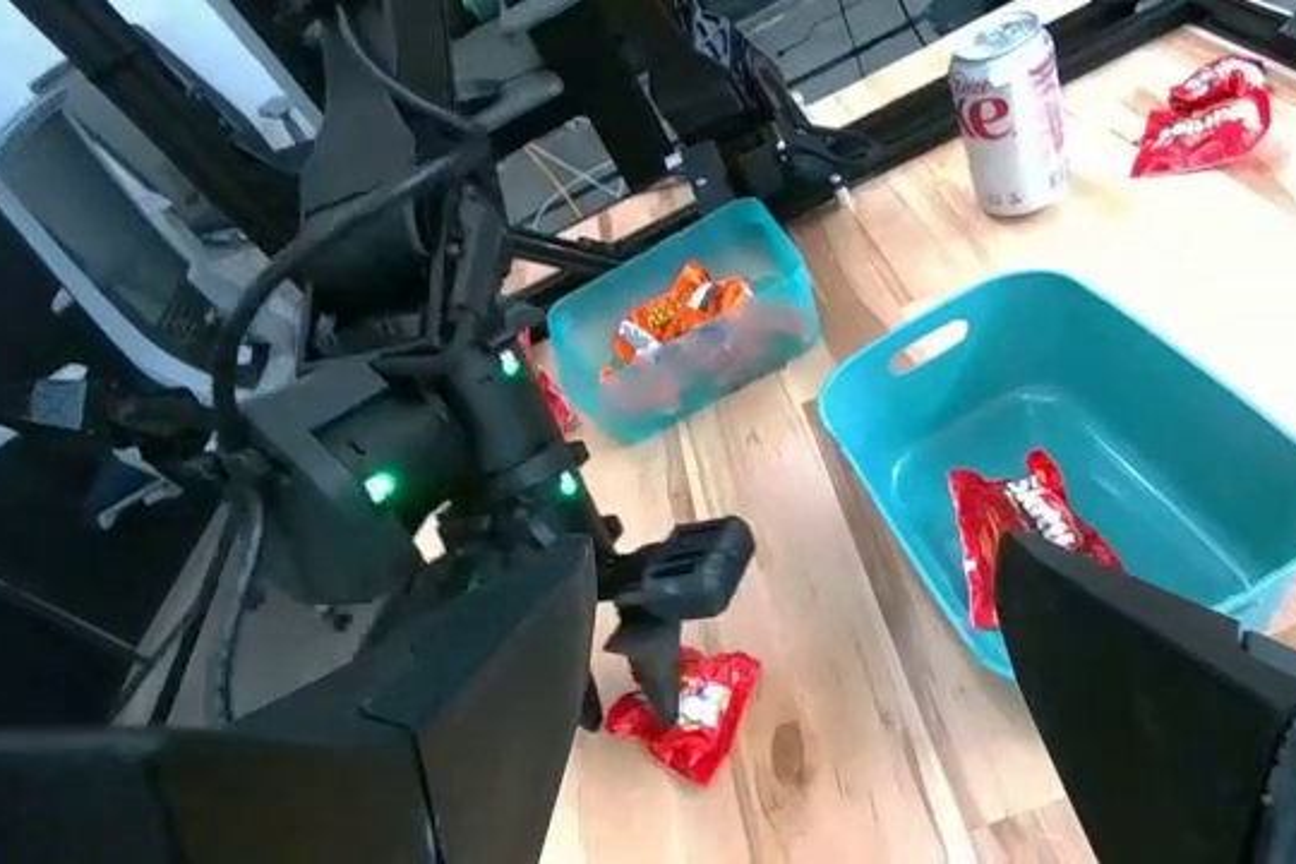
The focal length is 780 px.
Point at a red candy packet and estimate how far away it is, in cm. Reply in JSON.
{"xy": [721, 675], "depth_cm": 39.8}
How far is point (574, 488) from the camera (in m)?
0.345
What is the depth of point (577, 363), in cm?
59.5
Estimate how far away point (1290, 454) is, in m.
0.288
